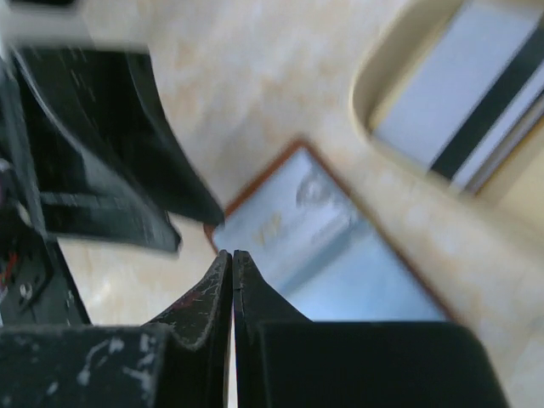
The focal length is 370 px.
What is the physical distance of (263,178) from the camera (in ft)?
0.869

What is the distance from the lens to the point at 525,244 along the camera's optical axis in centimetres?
18.8

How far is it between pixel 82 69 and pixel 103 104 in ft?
0.073

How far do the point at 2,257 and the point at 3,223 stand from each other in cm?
4.4

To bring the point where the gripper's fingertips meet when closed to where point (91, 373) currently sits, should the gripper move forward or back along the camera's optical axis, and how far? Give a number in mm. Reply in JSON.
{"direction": "back", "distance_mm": 118}

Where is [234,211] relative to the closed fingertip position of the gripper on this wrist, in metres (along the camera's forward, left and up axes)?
(0.124, 0.013, 0.016)

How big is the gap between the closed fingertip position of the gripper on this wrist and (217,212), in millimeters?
68

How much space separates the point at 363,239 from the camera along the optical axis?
0.707 ft

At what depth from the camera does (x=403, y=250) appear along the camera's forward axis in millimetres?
215

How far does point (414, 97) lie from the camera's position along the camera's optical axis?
199 millimetres

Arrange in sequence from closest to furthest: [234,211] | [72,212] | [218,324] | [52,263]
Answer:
[218,324]
[72,212]
[234,211]
[52,263]

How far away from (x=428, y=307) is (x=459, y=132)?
0.088 meters

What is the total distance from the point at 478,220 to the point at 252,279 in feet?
0.477

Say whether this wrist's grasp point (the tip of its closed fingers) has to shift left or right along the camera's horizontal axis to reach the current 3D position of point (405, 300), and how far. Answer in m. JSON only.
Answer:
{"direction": "right", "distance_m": 0.084}

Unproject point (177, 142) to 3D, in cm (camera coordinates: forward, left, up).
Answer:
(21.8, 5.7, 3.7)

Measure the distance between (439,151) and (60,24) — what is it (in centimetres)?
21.6

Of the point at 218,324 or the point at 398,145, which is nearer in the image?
the point at 218,324

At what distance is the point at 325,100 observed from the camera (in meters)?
0.257

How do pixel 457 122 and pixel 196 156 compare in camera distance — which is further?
pixel 196 156

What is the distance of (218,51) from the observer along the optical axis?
12.48 inches

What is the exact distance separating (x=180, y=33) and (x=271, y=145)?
0.167 meters

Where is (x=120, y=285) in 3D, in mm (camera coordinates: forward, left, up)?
(325, 139, -74)

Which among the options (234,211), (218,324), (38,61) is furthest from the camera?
(234,211)

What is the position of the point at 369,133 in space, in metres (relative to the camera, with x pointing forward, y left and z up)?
(0.207, -0.053, 0.039)

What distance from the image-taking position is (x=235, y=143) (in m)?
0.289

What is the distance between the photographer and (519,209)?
19.1cm

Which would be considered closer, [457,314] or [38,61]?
[38,61]
